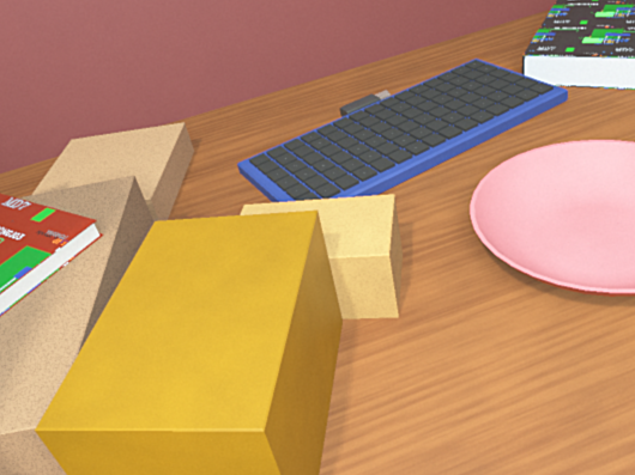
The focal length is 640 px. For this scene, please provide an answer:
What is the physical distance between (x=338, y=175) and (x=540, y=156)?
0.550 ft

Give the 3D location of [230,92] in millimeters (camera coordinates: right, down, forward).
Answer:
(-131, -219, 960)

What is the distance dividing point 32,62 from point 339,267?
65.2 cm

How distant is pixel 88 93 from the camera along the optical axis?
0.900 meters

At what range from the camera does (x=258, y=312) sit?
31.4cm

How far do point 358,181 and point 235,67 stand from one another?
18.79 inches

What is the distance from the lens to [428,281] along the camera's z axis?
44.8 cm

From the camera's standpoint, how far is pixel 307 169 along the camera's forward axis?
57.1 cm

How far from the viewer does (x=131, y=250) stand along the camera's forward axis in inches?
17.80

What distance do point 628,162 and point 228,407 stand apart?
1.214 feet

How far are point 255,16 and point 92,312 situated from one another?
652 millimetres

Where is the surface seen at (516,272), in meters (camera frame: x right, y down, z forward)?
(0.139, 0.024, 0.439)

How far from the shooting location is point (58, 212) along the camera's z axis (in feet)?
1.441

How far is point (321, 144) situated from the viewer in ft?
1.979

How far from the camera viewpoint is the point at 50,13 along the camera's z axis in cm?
83.2

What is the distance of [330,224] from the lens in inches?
16.91

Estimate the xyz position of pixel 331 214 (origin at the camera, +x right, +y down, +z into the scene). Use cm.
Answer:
(1.0, -1.6, 43.8)

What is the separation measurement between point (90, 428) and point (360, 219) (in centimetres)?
21.9
